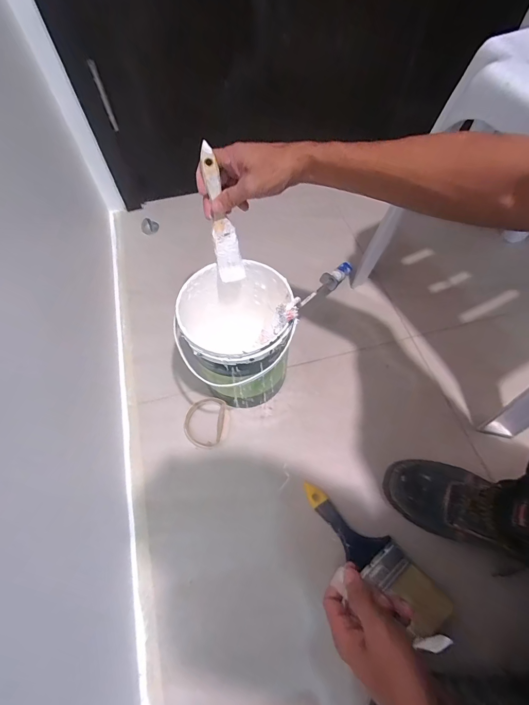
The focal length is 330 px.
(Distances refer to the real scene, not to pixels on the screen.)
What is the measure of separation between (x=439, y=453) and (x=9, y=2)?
105.2 cm

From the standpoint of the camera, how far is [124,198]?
87.5cm

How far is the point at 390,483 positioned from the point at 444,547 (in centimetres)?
12.4

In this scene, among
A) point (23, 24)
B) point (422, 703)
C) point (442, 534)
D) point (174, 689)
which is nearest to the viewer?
point (422, 703)

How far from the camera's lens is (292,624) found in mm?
473

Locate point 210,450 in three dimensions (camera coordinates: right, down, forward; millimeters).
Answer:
(-94, 171, 585)

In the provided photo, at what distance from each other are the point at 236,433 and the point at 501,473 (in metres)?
0.45

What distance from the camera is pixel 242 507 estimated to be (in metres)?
0.56

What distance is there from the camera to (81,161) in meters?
0.79

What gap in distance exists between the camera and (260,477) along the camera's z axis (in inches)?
22.52

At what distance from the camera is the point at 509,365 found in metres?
0.65

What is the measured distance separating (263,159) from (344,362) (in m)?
0.40

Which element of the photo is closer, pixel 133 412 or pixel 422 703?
pixel 422 703

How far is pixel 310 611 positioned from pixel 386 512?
0.18 m

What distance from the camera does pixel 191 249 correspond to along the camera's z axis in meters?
0.83

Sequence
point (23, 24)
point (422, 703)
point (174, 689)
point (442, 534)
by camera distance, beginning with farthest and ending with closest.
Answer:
point (23, 24) > point (442, 534) > point (174, 689) > point (422, 703)

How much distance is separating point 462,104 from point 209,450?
605 millimetres

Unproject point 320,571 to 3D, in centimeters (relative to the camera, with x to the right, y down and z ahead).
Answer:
(8.4, 33.1, 50.5)

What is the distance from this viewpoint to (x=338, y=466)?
57.6cm

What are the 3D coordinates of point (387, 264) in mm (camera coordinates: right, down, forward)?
(290, -208, 788)

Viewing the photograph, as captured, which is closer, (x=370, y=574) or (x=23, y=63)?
(x=370, y=574)

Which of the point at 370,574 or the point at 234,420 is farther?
the point at 234,420

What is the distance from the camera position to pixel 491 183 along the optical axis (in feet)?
1.02
